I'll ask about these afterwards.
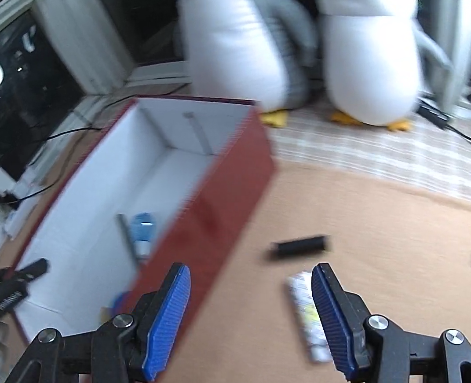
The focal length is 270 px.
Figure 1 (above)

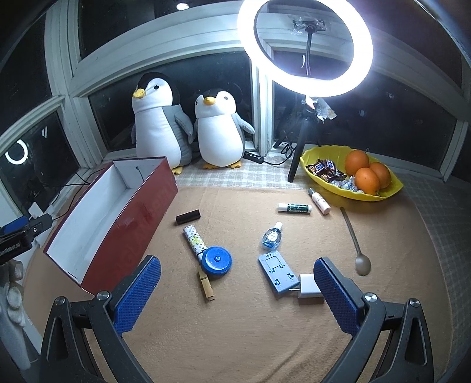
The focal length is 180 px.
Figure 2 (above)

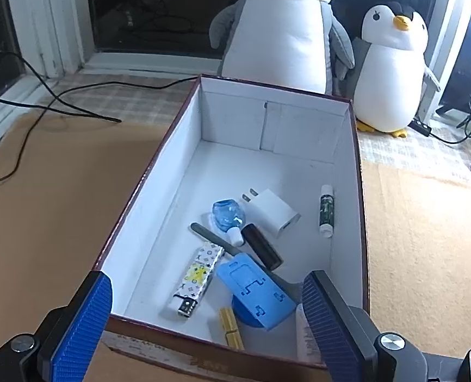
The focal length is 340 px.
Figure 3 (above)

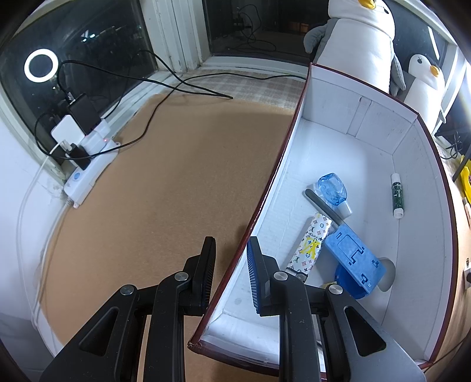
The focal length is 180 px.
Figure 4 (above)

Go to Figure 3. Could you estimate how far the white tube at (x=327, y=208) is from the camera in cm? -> ~37.4cm
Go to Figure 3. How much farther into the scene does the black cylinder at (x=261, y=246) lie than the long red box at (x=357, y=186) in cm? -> ~5.0cm
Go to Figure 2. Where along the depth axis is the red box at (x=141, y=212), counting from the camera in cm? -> ~30.6cm
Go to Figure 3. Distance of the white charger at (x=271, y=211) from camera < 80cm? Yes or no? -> Yes
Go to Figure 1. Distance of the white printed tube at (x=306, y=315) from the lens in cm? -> ~20.9cm
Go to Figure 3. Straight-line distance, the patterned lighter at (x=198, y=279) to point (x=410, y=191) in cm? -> ~32.1cm
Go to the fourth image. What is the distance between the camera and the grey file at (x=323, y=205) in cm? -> ~18.8cm
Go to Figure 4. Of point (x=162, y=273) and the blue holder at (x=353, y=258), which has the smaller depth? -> The blue holder at (x=353, y=258)
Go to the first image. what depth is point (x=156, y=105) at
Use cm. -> ~32.6cm
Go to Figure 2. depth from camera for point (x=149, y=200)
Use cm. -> ~32.7cm
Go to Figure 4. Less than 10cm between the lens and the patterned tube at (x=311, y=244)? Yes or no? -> No
